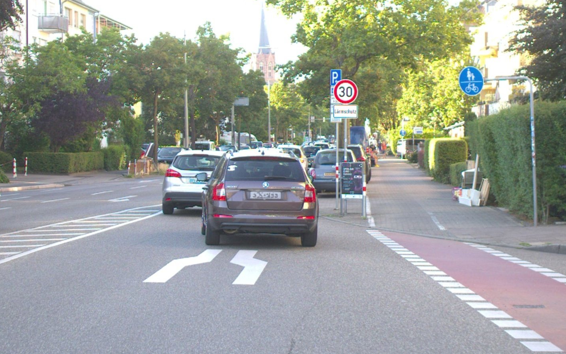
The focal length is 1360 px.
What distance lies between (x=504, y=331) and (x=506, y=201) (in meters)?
23.4

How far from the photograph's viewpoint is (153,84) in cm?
7451

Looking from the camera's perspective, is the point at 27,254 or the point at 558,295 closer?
the point at 558,295

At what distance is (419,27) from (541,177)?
55.8 ft

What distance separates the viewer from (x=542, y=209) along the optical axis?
2806 centimetres

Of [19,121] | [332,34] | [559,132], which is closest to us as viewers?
[559,132]

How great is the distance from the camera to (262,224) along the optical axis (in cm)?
1987

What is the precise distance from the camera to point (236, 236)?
20.3 metres

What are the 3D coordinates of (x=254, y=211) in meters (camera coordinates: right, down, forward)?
(-0.42, 0.50, 19.98)

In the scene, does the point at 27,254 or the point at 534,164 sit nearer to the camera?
the point at 27,254

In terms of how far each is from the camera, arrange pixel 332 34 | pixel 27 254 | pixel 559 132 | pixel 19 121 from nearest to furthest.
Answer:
pixel 27 254
pixel 559 132
pixel 332 34
pixel 19 121

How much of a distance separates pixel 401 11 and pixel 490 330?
36948mm

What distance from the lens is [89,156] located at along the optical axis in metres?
70.5

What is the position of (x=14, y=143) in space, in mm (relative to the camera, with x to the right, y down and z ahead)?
(-13933, -1728, 70447)

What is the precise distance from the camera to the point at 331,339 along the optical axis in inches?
441

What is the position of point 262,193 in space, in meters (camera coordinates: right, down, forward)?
(-0.29, 0.25, 19.92)

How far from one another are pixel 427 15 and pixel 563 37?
10080 millimetres

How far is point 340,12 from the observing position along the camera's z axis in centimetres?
4780

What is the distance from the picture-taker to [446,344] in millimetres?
11001

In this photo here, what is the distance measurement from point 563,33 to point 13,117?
127 ft

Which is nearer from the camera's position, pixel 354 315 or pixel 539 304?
pixel 354 315

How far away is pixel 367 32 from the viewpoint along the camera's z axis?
44.2 meters

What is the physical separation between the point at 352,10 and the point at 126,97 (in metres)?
28.0
